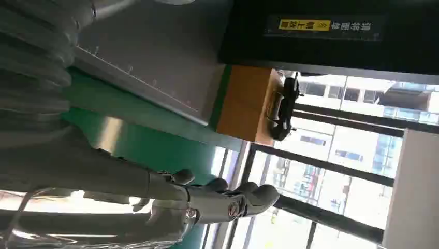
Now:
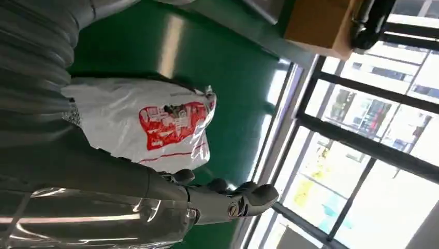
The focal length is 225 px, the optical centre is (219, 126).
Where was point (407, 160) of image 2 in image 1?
[342, 221]
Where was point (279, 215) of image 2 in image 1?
out of view
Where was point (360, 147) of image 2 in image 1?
[301, 212]
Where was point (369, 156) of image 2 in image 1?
[310, 220]
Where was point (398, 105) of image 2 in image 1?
[325, 169]
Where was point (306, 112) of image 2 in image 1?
[250, 180]
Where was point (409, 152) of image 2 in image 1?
[343, 211]
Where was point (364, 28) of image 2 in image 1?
[277, 124]
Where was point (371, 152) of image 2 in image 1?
[311, 216]
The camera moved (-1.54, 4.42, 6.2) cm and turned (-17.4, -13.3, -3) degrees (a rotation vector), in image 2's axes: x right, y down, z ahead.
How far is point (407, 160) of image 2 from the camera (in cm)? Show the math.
Match in image 1: (342, 221)
Lens distortion: small
With the camera's turn undone = (342, 221) rotated by (17.4, 13.3, 3) degrees = (401, 164)
Parallax in x = 401 − 407 = -6 px, too small to triangulate
Estimated depth ≈ 231.9 cm
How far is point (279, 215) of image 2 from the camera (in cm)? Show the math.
Match in image 1: out of view, so can't triangulate
Estimated depth ≈ 313.8 cm
